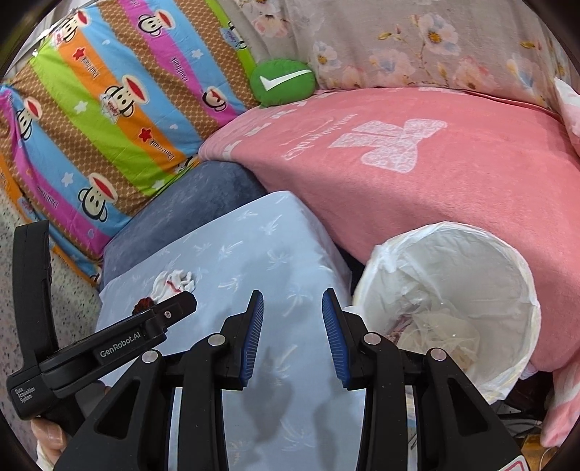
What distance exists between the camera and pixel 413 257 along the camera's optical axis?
29.3 cm

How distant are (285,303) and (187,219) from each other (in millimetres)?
565

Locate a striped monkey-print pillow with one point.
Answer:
[109, 120]

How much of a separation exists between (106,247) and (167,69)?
88.4cm

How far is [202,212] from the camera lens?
738mm

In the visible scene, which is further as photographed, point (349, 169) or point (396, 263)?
point (349, 169)

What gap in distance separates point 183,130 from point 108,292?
0.79 metres

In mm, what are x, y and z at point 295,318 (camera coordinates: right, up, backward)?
(5, -96, -278)

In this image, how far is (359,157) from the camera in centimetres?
39.5

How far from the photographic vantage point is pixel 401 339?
341 mm

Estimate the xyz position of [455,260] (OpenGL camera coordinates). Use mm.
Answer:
(259, -27, -285)

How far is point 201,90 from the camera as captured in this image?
2.768 feet

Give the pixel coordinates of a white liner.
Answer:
(526, 290)

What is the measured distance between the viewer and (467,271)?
0.28 m

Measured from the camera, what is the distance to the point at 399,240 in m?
0.28

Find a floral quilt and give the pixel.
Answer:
[417,47]

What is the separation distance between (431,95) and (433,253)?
0.64m

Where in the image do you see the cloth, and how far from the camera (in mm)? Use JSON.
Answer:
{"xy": [174, 283], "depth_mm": 386}

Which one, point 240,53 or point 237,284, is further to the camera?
point 240,53

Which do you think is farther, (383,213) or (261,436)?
(383,213)

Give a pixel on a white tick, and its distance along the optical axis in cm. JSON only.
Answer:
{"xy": [278, 81], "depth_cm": 96.1}

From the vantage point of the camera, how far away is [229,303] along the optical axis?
1.094 feet
